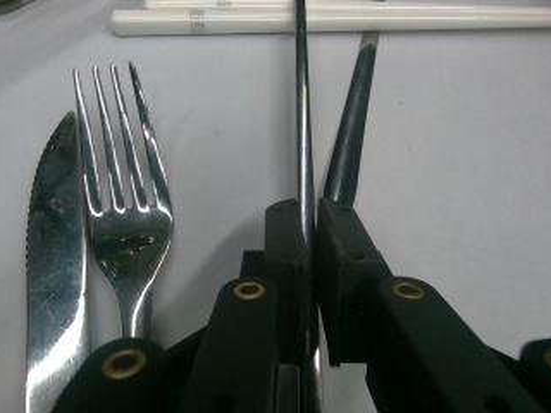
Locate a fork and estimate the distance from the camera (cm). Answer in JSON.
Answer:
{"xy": [123, 188], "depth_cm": 11.3}

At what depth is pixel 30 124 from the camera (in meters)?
0.123

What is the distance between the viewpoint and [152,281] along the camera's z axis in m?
0.104

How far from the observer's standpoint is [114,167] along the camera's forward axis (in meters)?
0.115

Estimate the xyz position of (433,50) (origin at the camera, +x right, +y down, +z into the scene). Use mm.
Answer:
(68, -68, 162)

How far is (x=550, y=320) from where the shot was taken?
0.382 ft

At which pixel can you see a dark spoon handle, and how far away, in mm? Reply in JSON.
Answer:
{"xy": [352, 129], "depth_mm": 135}

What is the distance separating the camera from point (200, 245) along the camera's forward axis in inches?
4.44

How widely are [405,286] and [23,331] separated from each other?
9.6 centimetres

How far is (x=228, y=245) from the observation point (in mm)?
114

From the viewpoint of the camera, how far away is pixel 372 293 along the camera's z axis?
0.237 feet

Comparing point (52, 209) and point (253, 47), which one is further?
point (253, 47)

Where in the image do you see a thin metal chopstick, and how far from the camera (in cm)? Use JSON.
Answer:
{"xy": [303, 110], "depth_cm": 13.6}

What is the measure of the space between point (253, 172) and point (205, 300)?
0.146ft

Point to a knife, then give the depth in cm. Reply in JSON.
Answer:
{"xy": [55, 240], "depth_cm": 10.3}

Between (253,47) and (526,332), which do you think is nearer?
(526,332)

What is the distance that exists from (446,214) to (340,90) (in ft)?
0.201

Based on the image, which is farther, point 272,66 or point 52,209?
point 272,66

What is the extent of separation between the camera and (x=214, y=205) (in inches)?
4.67

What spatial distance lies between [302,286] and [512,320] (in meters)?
0.079

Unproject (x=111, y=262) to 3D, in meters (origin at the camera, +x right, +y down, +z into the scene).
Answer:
(-0.045, 0.015, 0.103)
